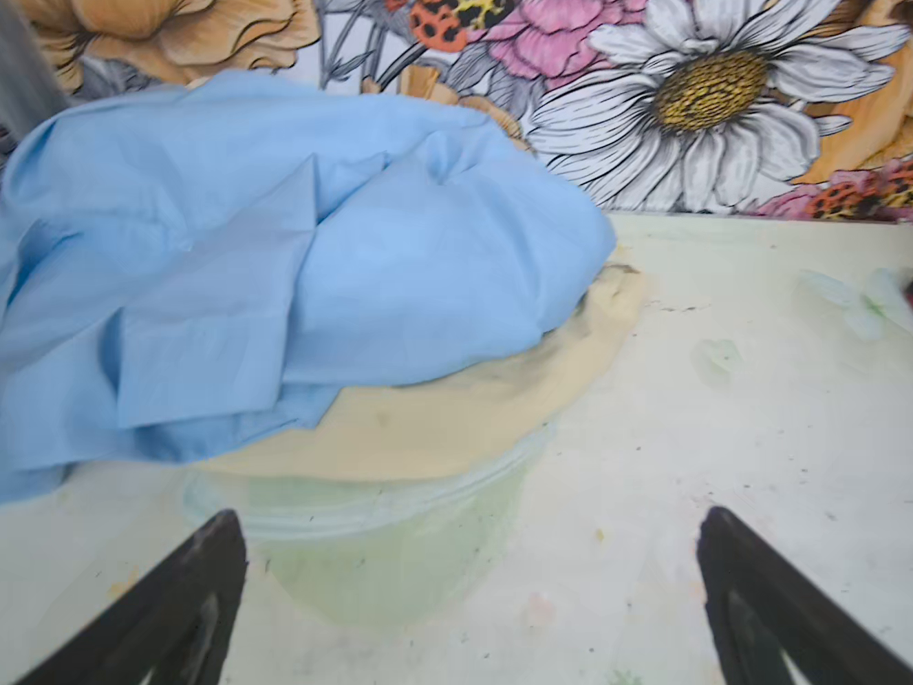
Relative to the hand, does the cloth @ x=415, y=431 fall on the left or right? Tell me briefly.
Left, judging by the image.

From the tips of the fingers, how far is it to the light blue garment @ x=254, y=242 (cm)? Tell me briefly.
Something like 28 centimetres.

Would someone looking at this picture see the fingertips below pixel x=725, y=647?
No.

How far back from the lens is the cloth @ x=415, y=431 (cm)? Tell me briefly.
Maybe 31 centimetres.

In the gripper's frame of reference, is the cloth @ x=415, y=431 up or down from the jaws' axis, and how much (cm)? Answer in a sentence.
Go 14 centimetres down.

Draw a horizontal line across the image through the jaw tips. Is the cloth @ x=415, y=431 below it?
No.

